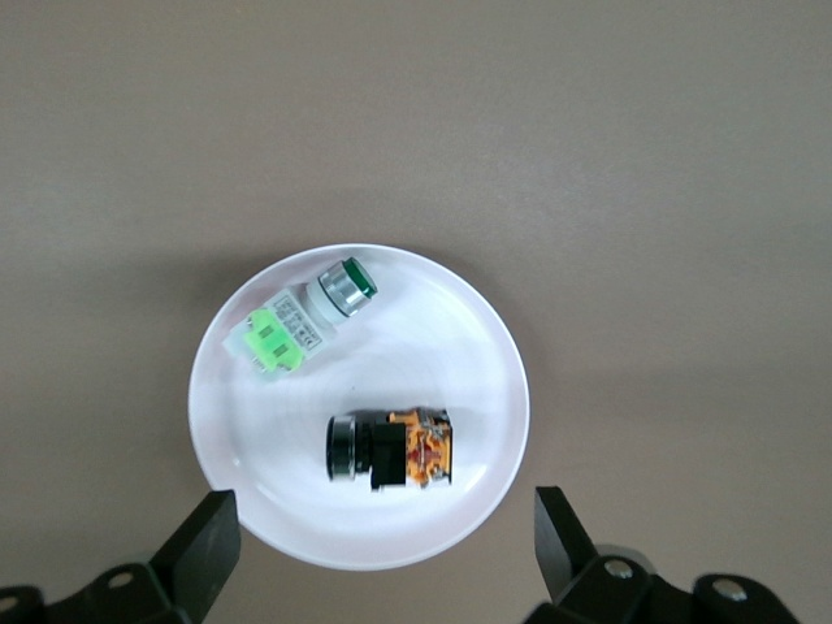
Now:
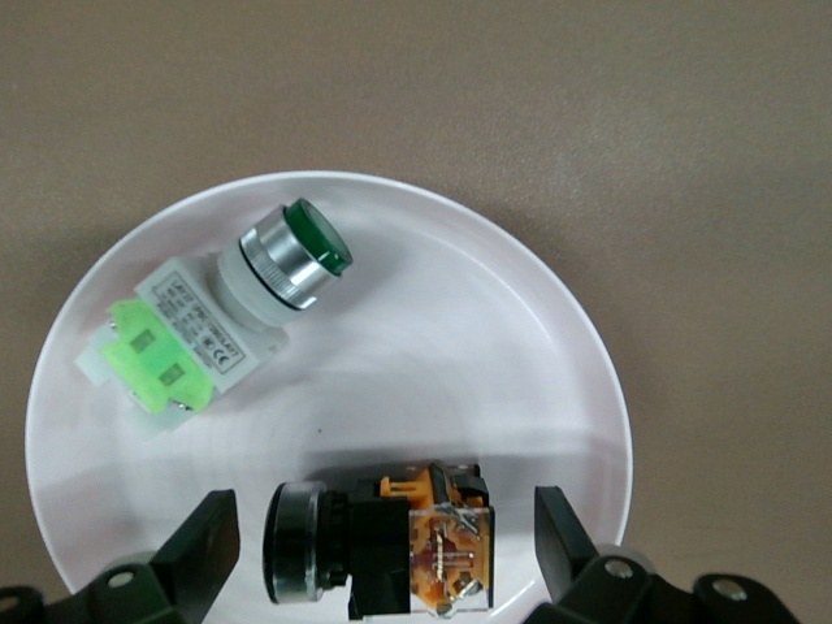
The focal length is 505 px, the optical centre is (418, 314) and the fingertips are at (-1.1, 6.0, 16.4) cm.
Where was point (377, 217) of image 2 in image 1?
[391, 266]
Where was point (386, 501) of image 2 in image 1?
[393, 424]
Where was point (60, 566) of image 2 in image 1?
[204, 464]
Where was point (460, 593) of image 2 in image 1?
[433, 476]
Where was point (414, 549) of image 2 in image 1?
[408, 449]
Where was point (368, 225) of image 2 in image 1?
[385, 270]
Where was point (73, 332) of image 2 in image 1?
[220, 326]
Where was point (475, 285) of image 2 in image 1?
[445, 305]
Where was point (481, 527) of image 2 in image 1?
[445, 437]
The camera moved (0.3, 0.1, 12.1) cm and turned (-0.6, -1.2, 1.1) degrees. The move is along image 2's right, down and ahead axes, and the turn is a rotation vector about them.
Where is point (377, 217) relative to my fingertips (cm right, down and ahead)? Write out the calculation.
In image 1: (391, 266)
Lens distortion: small
With the camera's turn undone = (391, 266) rotated by (0.6, 1.2, -1.1) degrees = (401, 261)
Shift in y = 261 - 217 = 44 px
Pixels from centre = 261 - 314 = -53 px
Depth = (focal length * move down - pixels from centre * move ahead) / shift = (505 * 0.1 - (-53) * 12.1) / 44 = (50.5 - (-641.3)) / 44 = 691.8 / 44 = 15.7 cm
Right of the camera = (x - centre x) * depth / focal length = (377 - 418) * 15.7 / 505 = -1.3 cm
Down from the camera = (y - centre y) * depth / focal length = (217 - 314) * 15.7 / 505 = -3.0 cm
From the fingertips = (right, down, depth) - fingertips = (-1.3, -3.0, 15.7) - (-1.1, 6.0, 16.4) = (-0.2, -9.0, -0.7) cm
If I closed now, would that point be between the fingertips? no
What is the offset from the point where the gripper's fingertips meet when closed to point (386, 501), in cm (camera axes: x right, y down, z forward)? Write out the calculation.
In image 1: (393, 424)
Lens distortion: small
With the camera's turn undone = (393, 424) rotated by (0.6, 1.2, -1.1) degrees = (406, 419)
Shift in y = 419 - 501 = -82 px
Pixels from centre = 419 - 314 = 105 px
Depth = (focal length * move down - pixels from centre * move ahead) / shift = (505 * 0.1 - 105 * 12.1) / (-82) = (50.5 - 1270.5) / (-82) = -1220 / (-82) = 14.9 cm
Right of the camera = (x - centre x) * depth / focal length = (386 - 418) * 14.9 / 505 = -0.9 cm
Down from the camera = (y - centre y) * depth / focal length = (501 - 314) * 14.9 / 505 = 5.5 cm
From the fingertips = (right, down, depth) - fingertips = (-0.9, 5.5, 14.9) - (-1.1, 6.0, 16.4) = (0.2, -0.5, -1.5) cm
If I closed now, would that point be between the fingertips? yes
